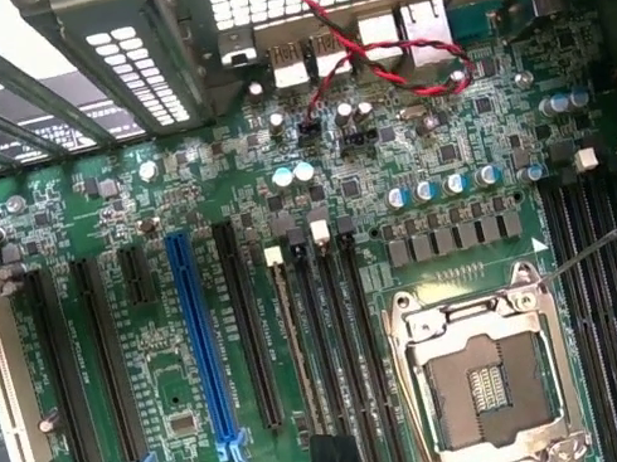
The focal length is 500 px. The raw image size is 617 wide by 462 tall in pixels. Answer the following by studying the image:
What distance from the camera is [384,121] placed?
0.735 ft

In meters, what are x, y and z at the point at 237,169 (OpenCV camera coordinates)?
(-0.031, -0.027, 0.219)

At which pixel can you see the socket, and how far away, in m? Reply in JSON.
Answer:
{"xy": [484, 383], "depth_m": 0.220}

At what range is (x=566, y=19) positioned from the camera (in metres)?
0.232

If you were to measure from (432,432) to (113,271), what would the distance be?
15.7 centimetres

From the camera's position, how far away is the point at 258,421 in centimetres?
21.4

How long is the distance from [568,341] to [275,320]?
133mm

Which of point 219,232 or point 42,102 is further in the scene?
point 219,232

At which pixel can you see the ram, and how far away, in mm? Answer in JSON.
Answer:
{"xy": [292, 348], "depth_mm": 213}

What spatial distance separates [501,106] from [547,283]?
0.082 metres

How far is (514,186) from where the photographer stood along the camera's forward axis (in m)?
0.226

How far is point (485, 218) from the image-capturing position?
222 millimetres

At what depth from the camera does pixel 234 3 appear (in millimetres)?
166

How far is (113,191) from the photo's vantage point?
213mm

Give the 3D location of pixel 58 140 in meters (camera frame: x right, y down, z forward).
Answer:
(-0.099, -0.036, 0.195)

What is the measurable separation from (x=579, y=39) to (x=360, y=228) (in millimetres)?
132

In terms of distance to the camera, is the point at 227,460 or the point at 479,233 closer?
the point at 227,460

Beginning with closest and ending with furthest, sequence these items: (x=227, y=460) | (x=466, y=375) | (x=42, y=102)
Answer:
(x=42, y=102)
(x=227, y=460)
(x=466, y=375)

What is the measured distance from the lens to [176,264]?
0.672 feet
